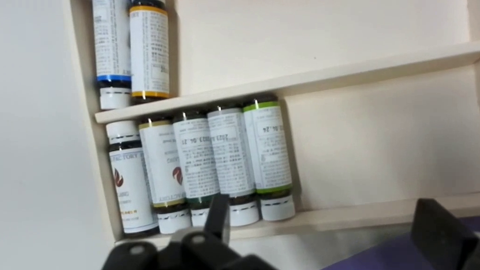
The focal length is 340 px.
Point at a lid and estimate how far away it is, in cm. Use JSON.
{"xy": [277, 208], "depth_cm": 22.1}
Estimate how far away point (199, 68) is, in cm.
23.9
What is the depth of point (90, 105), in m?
0.229
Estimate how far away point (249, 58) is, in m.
0.233
